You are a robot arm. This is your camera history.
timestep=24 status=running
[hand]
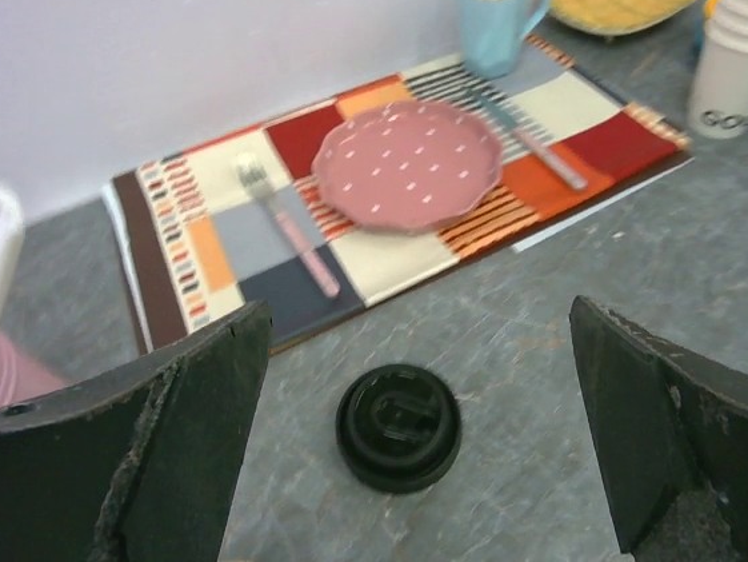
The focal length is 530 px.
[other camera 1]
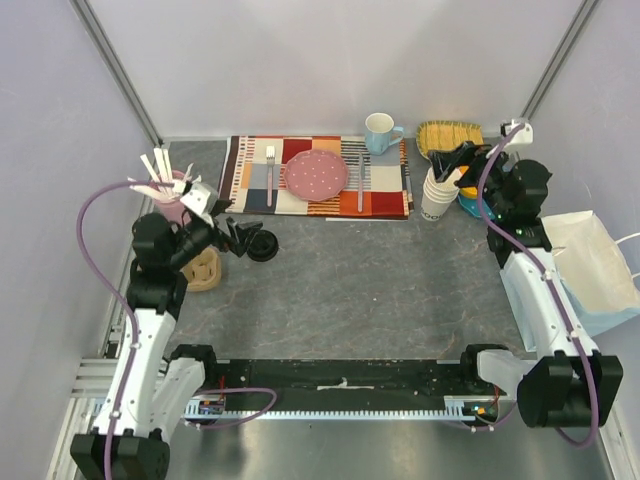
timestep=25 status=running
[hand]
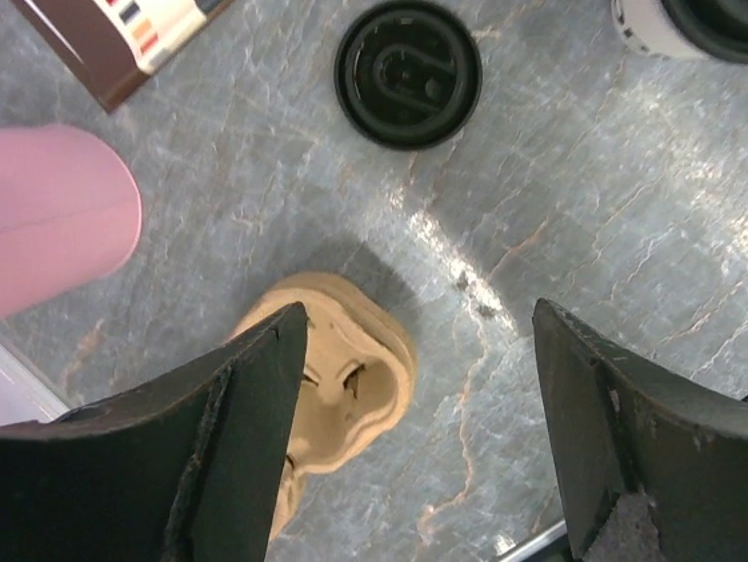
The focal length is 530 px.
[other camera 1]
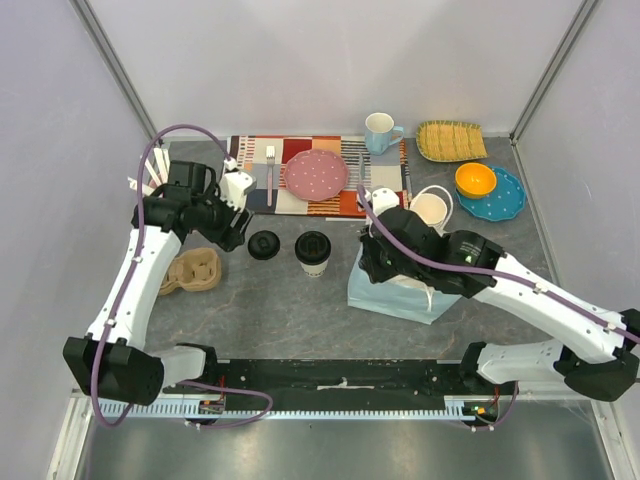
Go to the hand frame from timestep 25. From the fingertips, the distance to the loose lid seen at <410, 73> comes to nineteen centimetres.
